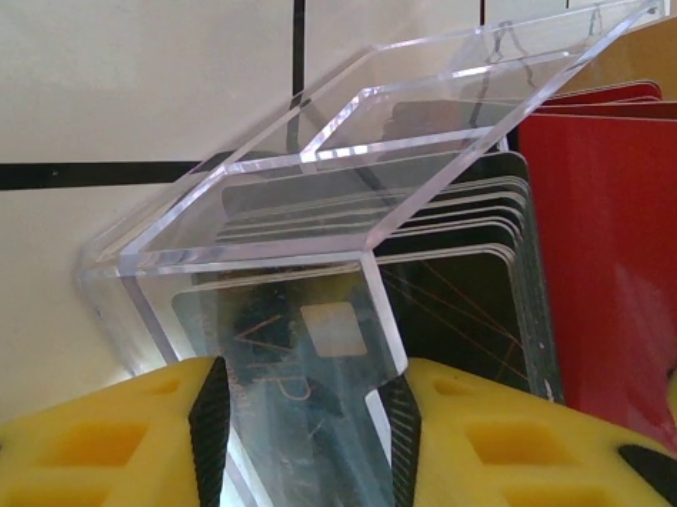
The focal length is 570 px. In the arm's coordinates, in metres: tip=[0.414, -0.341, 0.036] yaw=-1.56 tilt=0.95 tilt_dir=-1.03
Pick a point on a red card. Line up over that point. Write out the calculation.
Red card: pixel (643, 262)
Where the gripper would land: (305, 383)
Error right in the picture: about 0.046 m
Error up in the picture: about 0.019 m
Picture right, in the arm's axes = (cos(yaw), sin(yaw)) = (cos(-1.56), sin(-1.56)) = (0.011, -1.000)
Picture up, in the arm's axes = (-sin(yaw), cos(yaw)) = (1.000, 0.011)
Move = error right * picture right + error up * picture up = 0.046 * (0.011, -1.000) + 0.019 * (1.000, 0.011) = (0.020, -0.046) m
New position = tip + move = (0.414, -0.341) + (0.020, -0.046) = (0.434, -0.387) m
Length of the move = sqrt(0.020^2 + (-0.046)^2) = 0.050 m
Lined up already (within 0.02 m)? 0.050 >= 0.02, so no
